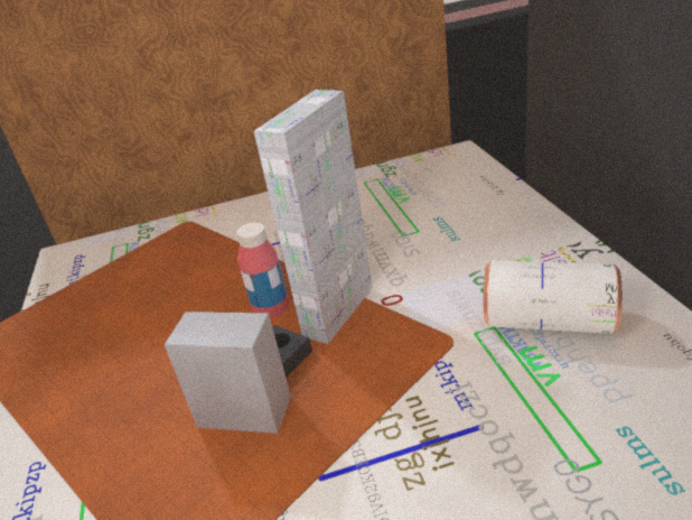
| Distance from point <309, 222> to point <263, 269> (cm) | 11.2 |
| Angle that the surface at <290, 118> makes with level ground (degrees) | 0 |
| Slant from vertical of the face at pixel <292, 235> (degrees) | 0 |
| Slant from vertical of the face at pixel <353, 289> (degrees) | 0 |
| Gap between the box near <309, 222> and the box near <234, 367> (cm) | 7.7 |
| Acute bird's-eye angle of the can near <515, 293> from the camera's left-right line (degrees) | 15 |
